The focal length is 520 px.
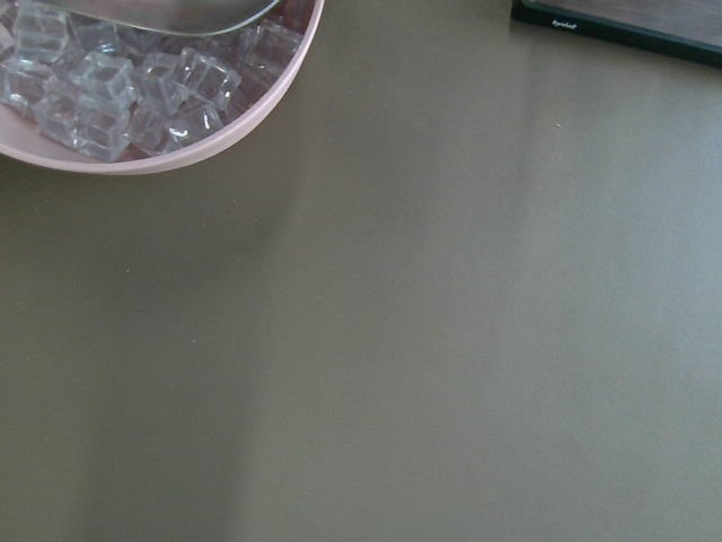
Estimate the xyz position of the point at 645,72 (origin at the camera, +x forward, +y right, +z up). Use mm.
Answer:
(348, 190, 132)

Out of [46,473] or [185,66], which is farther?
[46,473]

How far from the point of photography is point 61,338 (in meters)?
0.310

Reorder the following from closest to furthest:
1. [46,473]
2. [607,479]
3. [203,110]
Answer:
1. [203,110]
2. [46,473]
3. [607,479]

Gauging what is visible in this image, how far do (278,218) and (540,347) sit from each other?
0.184m

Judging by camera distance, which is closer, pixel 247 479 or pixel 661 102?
pixel 247 479

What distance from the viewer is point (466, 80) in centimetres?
33.8

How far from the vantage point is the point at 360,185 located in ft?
1.078

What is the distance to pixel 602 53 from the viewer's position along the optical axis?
34.7 cm

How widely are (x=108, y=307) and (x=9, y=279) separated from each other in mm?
60

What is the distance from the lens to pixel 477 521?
321 millimetres

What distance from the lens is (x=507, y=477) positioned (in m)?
0.324

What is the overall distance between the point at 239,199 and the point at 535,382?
0.218 m

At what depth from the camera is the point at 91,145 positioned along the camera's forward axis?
0.272 m

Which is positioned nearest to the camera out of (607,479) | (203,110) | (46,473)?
(203,110)

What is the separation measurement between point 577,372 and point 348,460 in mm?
155

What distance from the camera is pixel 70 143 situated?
0.271 m

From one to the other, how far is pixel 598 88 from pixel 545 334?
0.546 feet

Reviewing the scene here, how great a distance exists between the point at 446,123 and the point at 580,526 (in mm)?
268

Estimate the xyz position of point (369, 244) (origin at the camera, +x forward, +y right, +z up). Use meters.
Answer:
(0.327, 0.004, 0.016)

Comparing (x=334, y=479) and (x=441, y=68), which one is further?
(x=441, y=68)

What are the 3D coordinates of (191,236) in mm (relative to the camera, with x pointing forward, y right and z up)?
(319, -105, 20)

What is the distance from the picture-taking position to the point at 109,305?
1.027 ft
